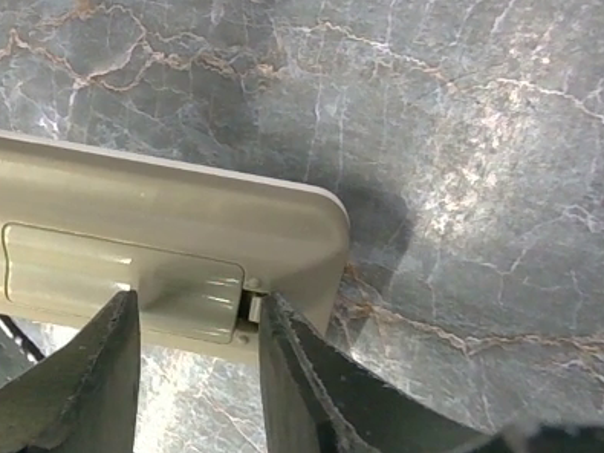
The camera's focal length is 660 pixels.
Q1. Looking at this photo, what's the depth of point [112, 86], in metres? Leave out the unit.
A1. 0.217

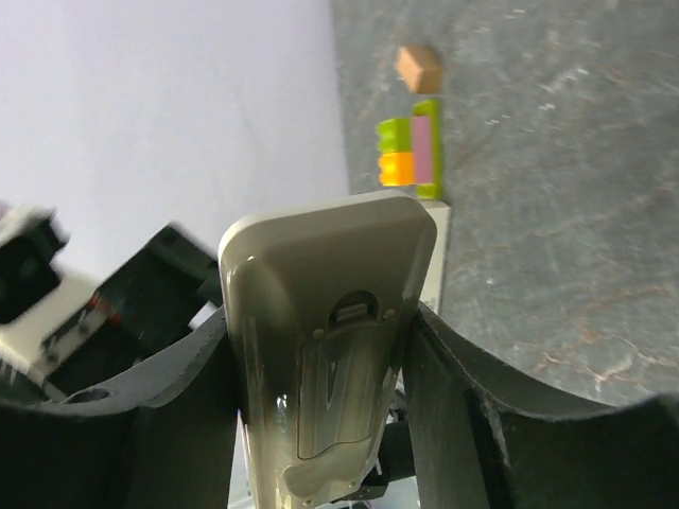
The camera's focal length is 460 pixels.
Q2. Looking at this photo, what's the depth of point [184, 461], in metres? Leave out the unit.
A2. 0.082

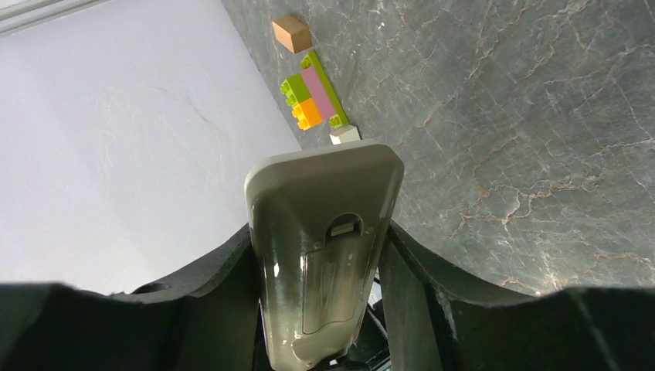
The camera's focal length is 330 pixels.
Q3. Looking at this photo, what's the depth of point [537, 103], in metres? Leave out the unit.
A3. 0.180

